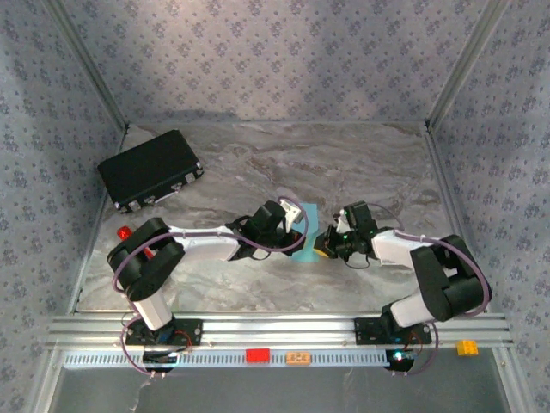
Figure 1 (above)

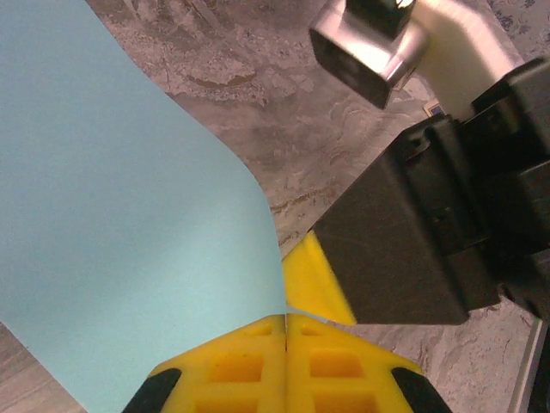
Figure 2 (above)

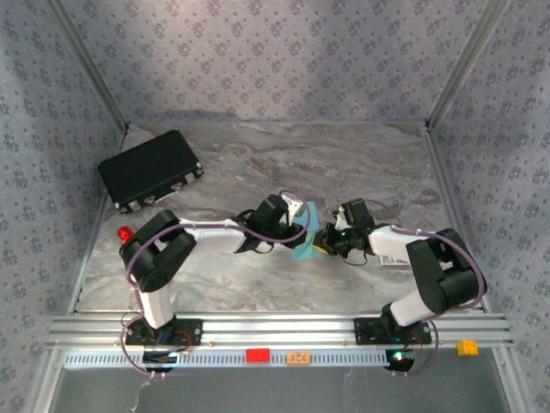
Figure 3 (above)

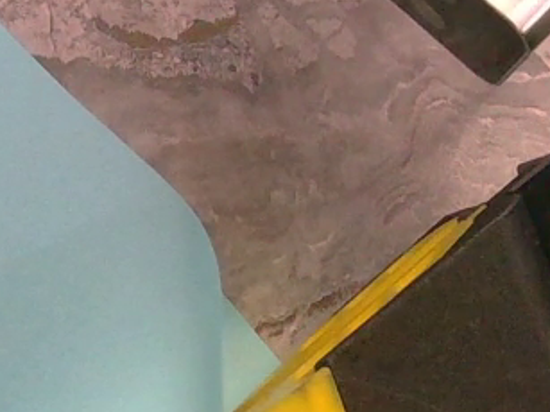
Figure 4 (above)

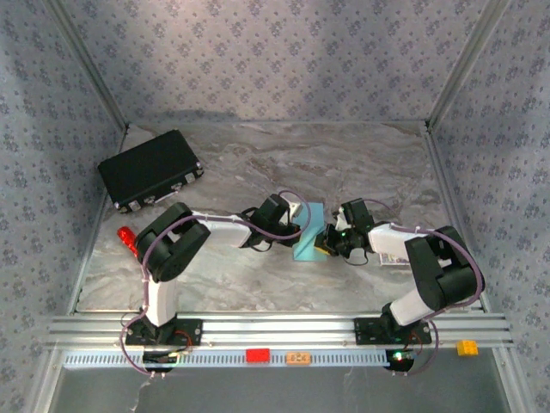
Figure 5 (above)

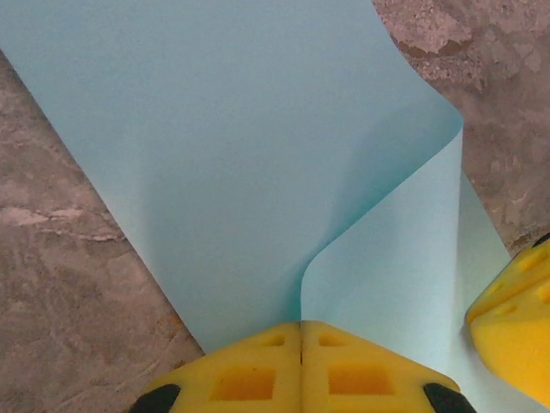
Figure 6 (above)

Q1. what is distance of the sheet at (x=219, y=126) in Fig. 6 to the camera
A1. 9.5 centimeters.

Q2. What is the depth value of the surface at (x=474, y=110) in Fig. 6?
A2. 13.3 centimeters.

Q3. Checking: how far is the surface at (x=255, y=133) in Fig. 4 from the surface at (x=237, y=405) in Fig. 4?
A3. 6.6 centimeters.

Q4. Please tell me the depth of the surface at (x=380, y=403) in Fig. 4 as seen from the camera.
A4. 10.5 centimeters.

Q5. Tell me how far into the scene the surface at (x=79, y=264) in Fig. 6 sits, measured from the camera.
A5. 8.0 centimeters.

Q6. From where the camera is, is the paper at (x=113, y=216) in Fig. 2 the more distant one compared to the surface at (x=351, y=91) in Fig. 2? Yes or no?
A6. No.

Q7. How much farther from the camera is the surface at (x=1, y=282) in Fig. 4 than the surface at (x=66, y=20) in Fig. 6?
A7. 4.3 centimeters.

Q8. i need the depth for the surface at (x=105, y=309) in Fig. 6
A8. 8.1 centimeters.

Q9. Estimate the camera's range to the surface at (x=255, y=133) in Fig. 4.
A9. 17.4 centimeters.

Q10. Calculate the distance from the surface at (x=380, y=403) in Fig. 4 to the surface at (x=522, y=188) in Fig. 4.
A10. 3.8 centimeters.

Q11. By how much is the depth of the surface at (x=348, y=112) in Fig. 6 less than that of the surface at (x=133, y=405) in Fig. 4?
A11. 2.6 centimeters.

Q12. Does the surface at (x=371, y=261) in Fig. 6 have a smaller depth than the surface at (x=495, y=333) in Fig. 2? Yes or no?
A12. Yes.

